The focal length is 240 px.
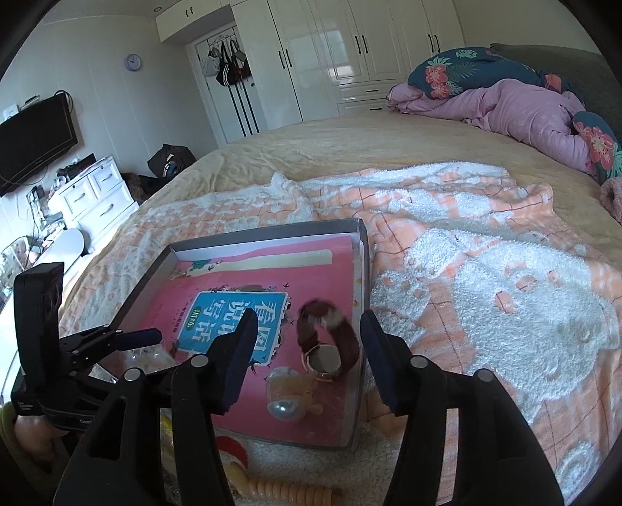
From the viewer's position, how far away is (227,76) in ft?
7.85

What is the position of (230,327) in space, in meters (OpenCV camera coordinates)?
(-0.081, 0.074, 0.229)

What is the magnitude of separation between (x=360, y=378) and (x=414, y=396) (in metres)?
0.08

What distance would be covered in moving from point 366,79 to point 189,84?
2.30 m

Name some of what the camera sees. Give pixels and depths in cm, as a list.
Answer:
- blanket [485, 273]: 19.6 cm

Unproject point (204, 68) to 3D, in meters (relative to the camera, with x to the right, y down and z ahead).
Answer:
(-1.436, -2.576, 2.285)

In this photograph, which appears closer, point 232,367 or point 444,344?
point 232,367

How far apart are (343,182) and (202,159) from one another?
1.13 metres

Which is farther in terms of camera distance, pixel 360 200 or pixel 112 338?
pixel 360 200

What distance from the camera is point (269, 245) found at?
310 mm

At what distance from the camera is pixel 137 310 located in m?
0.27

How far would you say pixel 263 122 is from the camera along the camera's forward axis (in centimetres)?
288.8

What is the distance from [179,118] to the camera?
2220 mm

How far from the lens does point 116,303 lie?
0.31 m

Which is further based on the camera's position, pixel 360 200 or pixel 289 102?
pixel 289 102

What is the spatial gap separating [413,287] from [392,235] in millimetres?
72

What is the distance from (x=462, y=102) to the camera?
759 millimetres

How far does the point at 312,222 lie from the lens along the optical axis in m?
0.28
